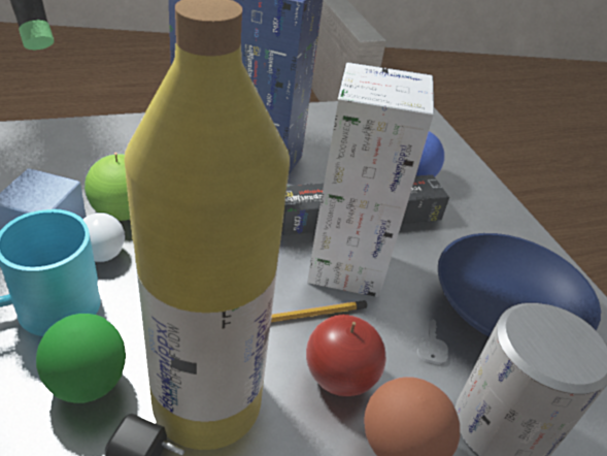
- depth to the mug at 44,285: 43.5 centimeters
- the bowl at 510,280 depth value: 59.3 centimeters
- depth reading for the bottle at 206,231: 27.9 centimeters
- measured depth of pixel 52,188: 53.2 centimeters
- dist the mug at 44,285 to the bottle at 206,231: 22.6 centimeters
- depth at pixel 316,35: 61.7 centimeters
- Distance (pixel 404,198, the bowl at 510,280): 18.5 centimeters
